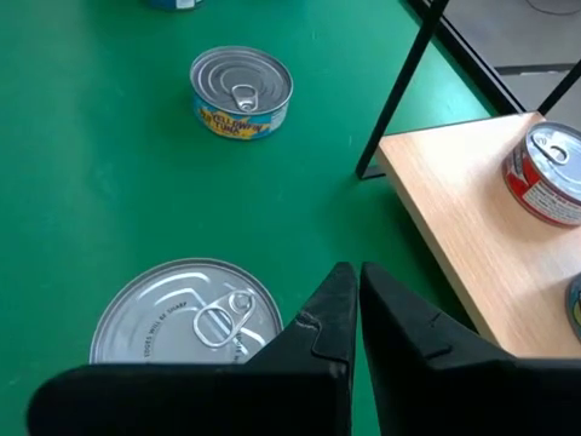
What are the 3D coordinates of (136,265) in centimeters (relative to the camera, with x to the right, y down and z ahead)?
(-10.1, 3.1, 27.0)

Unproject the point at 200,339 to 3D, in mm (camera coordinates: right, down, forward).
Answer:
(-42, 58, 192)

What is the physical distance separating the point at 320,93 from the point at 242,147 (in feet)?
0.360

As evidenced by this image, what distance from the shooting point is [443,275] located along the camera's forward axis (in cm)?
30.4

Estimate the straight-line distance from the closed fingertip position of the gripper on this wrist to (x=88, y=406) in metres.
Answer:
0.081

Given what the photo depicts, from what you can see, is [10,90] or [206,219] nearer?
[206,219]

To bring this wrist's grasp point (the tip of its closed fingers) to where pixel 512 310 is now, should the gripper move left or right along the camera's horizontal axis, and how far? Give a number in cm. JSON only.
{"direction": "right", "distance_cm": 12.4}

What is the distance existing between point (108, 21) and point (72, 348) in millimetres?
314

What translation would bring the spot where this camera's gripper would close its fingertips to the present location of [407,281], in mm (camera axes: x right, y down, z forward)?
(69, 31, 188)

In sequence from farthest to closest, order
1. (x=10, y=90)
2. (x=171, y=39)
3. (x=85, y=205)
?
(x=171, y=39), (x=10, y=90), (x=85, y=205)

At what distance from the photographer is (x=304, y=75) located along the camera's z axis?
0.405 m

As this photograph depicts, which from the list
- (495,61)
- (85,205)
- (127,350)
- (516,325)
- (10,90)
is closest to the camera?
(127,350)

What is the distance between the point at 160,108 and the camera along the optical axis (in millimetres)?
348

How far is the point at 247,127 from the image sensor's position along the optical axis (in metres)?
0.329

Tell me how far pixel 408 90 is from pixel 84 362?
0.383 meters

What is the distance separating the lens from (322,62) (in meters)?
0.422

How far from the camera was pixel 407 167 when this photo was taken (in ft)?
0.970

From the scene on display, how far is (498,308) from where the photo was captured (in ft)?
0.798

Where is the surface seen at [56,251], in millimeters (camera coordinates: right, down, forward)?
(-150, 21, 267)

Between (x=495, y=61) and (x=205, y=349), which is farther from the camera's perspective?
(x=495, y=61)

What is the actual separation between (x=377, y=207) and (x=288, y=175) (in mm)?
80

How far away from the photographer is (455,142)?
1.050ft

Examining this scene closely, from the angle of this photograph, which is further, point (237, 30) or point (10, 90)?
point (237, 30)

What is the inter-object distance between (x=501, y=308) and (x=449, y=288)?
0.186ft

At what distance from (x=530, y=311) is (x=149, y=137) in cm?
31.2

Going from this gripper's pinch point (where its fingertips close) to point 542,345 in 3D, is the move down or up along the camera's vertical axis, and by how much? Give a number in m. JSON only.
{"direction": "down", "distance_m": 0.063}

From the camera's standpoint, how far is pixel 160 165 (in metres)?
0.316
